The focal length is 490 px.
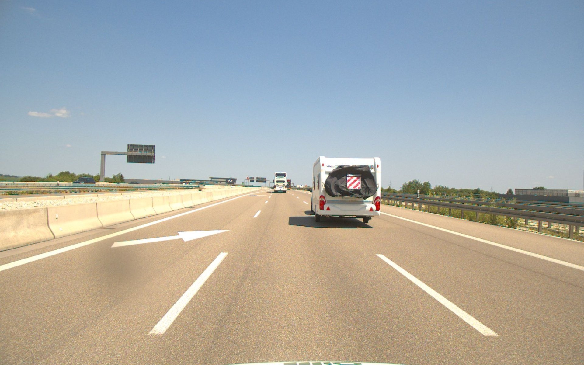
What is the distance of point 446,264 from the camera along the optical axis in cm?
982

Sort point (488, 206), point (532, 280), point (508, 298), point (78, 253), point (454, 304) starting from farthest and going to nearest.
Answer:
1. point (488, 206)
2. point (78, 253)
3. point (532, 280)
4. point (508, 298)
5. point (454, 304)

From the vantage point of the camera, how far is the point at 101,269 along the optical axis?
8.72 metres

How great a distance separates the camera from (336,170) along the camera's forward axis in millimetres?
16536

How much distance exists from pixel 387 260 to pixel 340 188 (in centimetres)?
639

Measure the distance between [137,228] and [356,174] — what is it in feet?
24.9

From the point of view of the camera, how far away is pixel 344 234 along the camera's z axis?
610 inches

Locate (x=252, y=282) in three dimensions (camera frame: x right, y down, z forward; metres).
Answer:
(-0.69, 1.54, 7.66)

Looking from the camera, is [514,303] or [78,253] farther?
[78,253]

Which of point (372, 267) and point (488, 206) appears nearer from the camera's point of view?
point (372, 267)

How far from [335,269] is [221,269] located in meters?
2.07

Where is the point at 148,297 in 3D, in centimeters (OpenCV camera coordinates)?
(-201, 153, 666)

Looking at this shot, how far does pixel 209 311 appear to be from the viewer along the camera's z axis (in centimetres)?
589

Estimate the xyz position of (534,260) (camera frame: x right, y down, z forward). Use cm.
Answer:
(501, 164, 1037)

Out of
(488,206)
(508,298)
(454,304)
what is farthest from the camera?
(488,206)

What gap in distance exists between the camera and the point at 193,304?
247 inches

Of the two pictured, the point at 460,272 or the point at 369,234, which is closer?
the point at 460,272

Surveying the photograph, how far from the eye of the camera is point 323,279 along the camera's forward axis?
806 cm

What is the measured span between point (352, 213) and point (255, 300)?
10620 millimetres

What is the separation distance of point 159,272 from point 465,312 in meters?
5.06

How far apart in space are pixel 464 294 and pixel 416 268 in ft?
6.87

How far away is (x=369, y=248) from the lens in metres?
12.1

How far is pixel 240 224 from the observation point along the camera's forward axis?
740 inches
